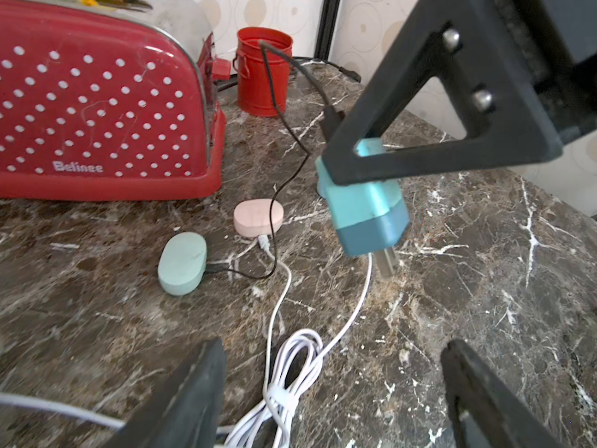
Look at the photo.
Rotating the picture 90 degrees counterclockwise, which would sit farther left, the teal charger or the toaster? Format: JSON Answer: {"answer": "the toaster"}
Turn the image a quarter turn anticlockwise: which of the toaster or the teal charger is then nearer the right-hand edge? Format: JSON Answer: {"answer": "the teal charger"}
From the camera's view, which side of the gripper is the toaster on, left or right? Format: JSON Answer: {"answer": "left"}
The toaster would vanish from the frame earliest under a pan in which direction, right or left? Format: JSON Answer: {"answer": "right"}
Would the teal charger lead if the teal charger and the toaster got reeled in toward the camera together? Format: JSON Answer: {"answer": "yes"}
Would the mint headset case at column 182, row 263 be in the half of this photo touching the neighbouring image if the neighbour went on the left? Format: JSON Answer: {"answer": "yes"}
